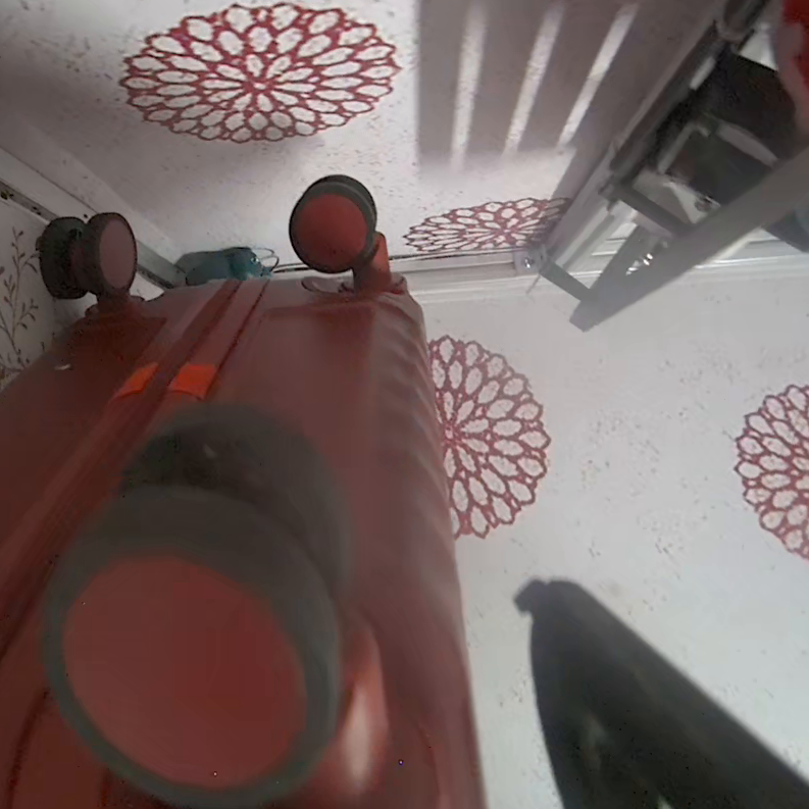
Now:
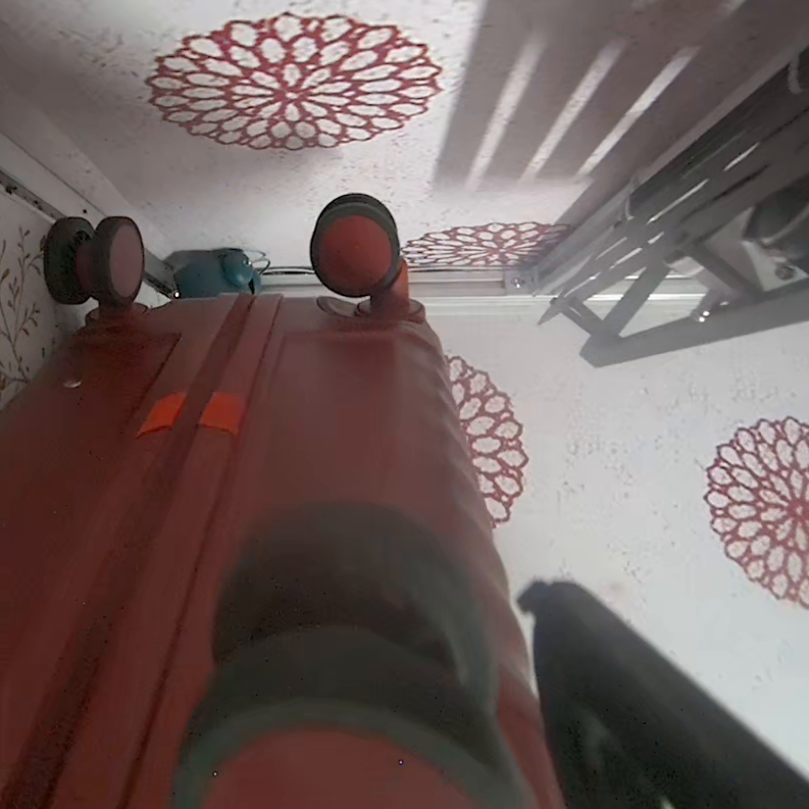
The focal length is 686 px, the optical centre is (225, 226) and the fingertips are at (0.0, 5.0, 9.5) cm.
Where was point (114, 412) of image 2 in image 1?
[98, 388]
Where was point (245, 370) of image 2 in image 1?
[221, 343]
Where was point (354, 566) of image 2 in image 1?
[217, 451]
